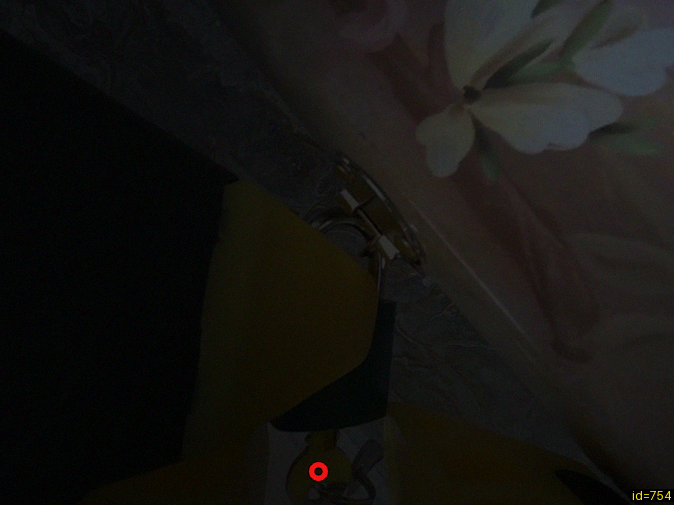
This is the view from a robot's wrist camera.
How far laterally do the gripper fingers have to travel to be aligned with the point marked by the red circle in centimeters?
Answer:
Left by 0.2 centimetres.
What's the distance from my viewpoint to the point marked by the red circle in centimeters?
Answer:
10.1 centimetres.
